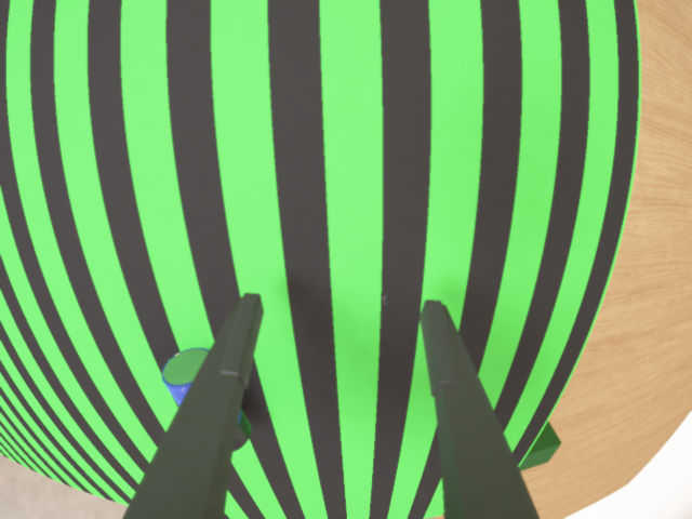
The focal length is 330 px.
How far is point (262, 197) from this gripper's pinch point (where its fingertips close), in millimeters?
47

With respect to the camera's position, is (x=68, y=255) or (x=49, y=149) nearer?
(x=49, y=149)

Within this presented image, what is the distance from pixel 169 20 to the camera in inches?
3.16

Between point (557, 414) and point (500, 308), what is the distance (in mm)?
1921

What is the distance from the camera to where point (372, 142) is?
0.344 ft

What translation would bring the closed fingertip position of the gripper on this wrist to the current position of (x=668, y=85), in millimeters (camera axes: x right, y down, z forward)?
(1313, -721, 615)

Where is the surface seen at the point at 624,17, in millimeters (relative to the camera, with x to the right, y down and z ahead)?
(128, -111, 81)

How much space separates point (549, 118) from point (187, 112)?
0.134 meters

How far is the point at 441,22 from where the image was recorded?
0.088 m

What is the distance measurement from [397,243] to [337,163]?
37 millimetres

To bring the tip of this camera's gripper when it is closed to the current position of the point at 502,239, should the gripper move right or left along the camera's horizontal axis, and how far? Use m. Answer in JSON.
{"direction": "right", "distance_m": 0.065}

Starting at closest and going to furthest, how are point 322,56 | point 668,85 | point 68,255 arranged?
point 322,56 < point 68,255 < point 668,85

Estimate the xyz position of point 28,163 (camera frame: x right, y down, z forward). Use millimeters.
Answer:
(-142, -43, 93)

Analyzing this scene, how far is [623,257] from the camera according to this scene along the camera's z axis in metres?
1.031

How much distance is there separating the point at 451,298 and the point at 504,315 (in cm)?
3.2

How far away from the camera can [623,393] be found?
1.484 meters

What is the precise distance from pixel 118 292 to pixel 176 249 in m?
0.041

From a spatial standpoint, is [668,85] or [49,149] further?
[668,85]

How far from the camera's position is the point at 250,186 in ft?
0.356

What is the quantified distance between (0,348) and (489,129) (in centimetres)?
32.3

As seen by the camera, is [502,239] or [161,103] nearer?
[161,103]

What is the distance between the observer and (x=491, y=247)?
4.89 inches

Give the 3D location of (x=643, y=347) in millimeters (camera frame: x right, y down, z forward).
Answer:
(1758, 520, 1313)

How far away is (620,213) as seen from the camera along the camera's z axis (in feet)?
0.398

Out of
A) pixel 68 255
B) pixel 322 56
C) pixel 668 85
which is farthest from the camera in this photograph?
pixel 668 85

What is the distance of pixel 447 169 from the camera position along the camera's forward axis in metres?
0.110
